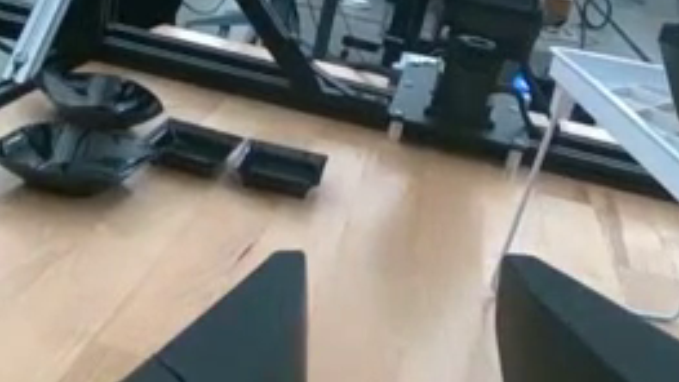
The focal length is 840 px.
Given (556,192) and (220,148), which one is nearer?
(220,148)

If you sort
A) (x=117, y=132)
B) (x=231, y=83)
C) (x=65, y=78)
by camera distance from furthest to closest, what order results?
(x=231, y=83) → (x=65, y=78) → (x=117, y=132)

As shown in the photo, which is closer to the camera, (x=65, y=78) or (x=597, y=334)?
(x=597, y=334)

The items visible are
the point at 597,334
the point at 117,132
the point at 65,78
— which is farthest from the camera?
the point at 65,78

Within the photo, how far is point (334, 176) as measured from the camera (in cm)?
64.9

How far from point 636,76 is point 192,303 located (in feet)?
0.892

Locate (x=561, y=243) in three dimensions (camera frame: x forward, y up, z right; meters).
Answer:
(0.618, -0.038, 0.162)

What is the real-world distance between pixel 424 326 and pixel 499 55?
33.8cm

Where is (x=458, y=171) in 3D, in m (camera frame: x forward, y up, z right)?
(0.710, 0.017, 0.099)

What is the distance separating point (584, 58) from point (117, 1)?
52.3cm

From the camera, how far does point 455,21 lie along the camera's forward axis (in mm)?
712

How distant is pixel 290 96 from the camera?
78.4cm

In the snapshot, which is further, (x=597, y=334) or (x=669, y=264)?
(x=669, y=264)

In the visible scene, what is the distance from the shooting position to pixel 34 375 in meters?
0.363

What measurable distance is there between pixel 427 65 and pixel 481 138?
10.0 centimetres

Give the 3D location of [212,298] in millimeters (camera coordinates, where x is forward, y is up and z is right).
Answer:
(452, -57, -68)

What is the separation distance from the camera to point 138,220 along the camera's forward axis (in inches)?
20.27

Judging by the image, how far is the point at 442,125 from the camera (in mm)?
748

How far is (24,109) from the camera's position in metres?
0.657

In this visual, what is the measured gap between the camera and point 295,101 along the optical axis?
0.782 m

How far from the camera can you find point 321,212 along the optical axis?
1.902ft

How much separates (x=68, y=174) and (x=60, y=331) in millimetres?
138
